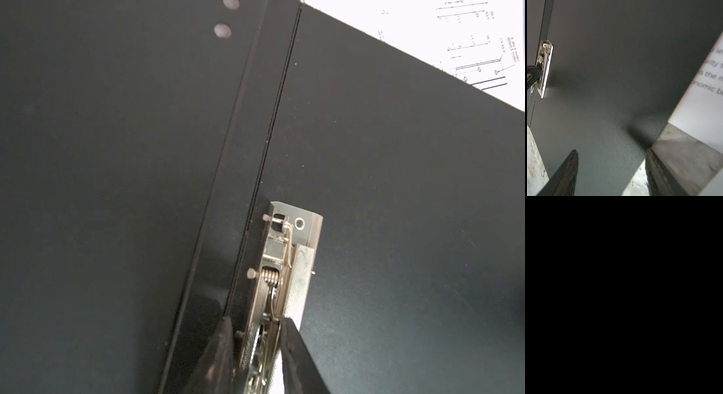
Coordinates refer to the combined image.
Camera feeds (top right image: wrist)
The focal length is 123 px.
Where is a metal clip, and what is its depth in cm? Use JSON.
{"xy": [544, 68], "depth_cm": 21.9}
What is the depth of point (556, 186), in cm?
6.1
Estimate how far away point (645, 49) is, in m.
0.094
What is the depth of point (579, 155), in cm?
15.6
